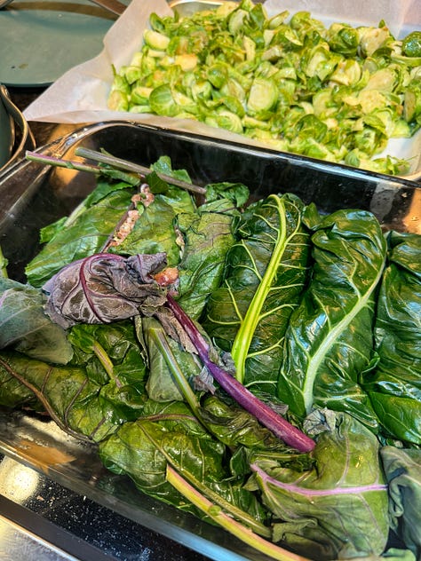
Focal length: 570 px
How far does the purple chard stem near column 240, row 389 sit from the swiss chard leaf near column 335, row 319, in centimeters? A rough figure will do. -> 6
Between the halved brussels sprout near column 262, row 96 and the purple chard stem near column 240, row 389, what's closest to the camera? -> purple chard stem
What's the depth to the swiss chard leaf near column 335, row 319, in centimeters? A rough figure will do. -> 30
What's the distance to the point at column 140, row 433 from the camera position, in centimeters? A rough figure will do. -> 30
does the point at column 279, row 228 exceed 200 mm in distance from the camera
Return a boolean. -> true
